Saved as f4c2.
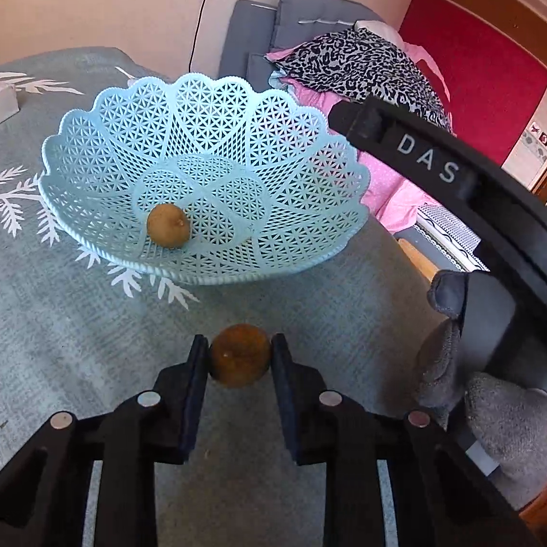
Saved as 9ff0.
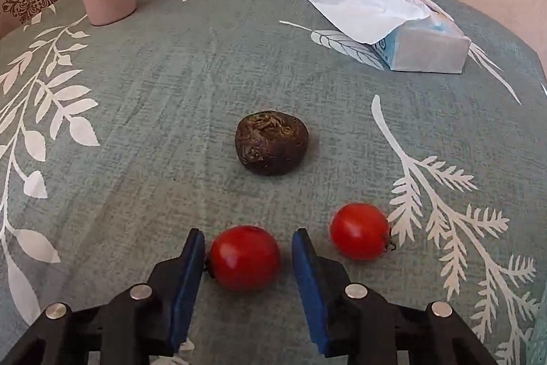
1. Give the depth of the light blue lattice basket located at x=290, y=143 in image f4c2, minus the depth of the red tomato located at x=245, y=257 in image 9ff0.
12.8 cm
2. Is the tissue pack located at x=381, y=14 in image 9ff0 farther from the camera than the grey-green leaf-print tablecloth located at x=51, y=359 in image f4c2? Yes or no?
Yes
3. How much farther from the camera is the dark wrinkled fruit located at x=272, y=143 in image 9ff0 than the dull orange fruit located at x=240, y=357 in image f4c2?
3.6 cm
